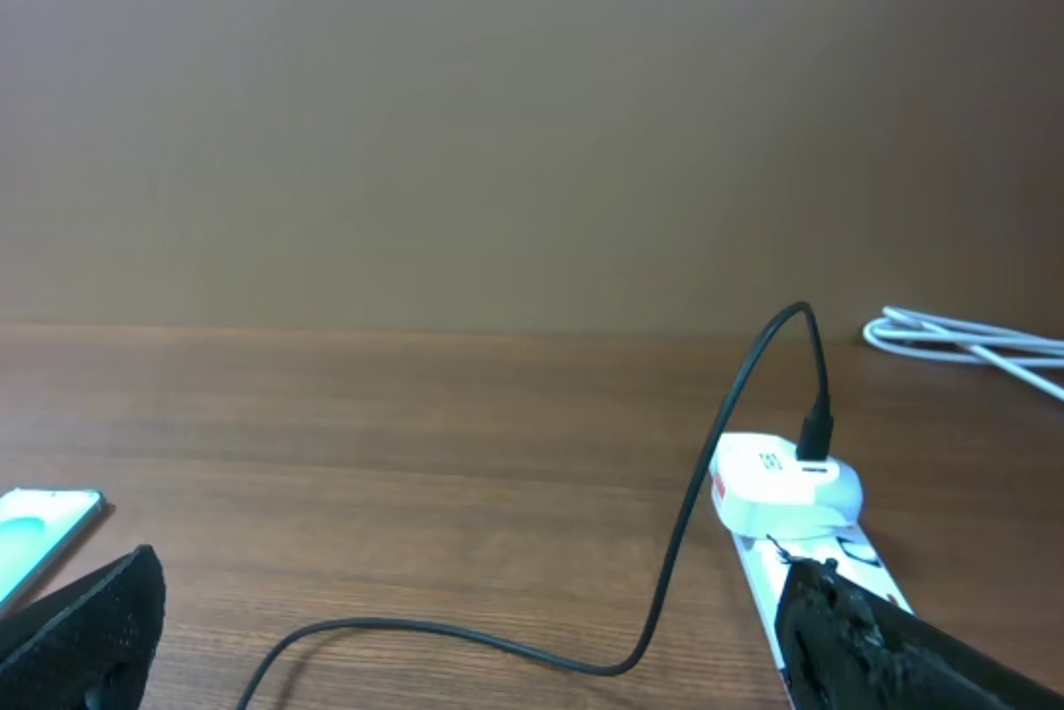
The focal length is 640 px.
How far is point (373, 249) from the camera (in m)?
0.63
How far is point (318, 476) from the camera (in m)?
0.44
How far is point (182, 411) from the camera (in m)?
0.52
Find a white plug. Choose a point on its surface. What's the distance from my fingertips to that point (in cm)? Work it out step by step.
Where the fingertips would meet: at (471, 588), depth ≈ 9.5 cm
White plug: at (791, 499), depth ≈ 32.4 cm
Ahead = object depth - fingertip depth = 32.4 - 9.5 = 22.9 cm
Right of the fingertips ≈ 16.2 cm
Down from the fingertips ≈ 4.0 cm
Distance = √(ahead² + right² + down²) = √(22.9² + 16.2² + 4.0²) = 28.3 cm
